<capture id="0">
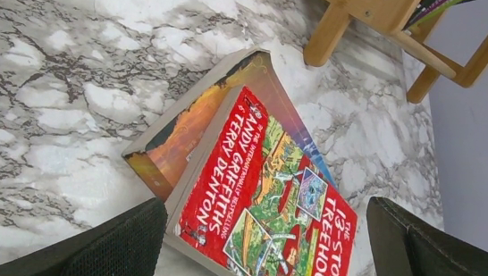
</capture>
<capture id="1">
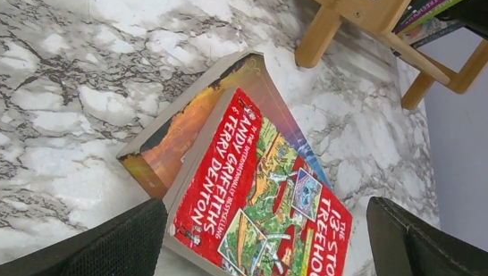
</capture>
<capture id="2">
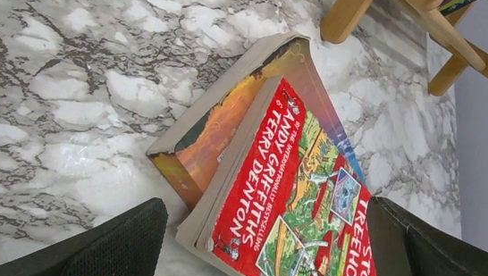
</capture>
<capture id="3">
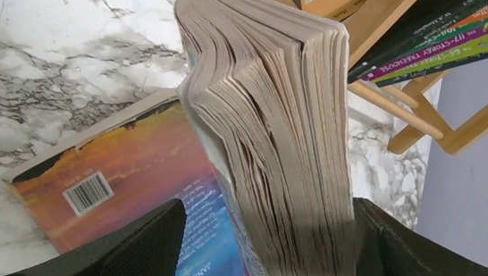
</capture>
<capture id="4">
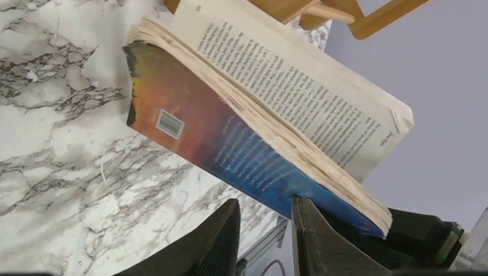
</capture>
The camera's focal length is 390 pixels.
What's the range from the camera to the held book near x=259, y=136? ~24.3 cm
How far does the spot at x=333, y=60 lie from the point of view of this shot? ~31.6 cm
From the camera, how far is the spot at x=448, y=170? ~77.5 cm
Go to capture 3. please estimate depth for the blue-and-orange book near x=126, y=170 ~31.8 cm
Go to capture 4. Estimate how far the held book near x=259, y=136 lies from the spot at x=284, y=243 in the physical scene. ~84.1 cm
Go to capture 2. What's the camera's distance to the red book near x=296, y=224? ~26.3 cm
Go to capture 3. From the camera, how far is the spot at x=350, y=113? ~57.0 cm
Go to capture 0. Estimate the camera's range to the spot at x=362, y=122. ~54.7 cm
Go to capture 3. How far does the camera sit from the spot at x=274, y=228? ~12.0 cm
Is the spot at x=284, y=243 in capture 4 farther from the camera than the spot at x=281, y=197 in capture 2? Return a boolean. true
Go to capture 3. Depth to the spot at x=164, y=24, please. ~36.5 cm
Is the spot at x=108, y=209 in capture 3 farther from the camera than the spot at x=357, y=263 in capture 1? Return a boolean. false
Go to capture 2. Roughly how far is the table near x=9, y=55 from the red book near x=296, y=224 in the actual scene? ~18.8 cm
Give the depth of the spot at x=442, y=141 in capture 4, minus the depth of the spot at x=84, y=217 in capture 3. 47.0 cm
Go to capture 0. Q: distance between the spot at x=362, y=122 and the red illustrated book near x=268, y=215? ~30.4 cm
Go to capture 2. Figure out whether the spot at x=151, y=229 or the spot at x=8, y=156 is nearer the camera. the spot at x=151, y=229
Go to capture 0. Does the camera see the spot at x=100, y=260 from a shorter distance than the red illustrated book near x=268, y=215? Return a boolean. true
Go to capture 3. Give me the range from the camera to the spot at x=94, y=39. ~32.6 cm
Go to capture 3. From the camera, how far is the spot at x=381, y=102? ~45.1 cm
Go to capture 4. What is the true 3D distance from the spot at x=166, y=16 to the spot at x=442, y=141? ~63.6 cm
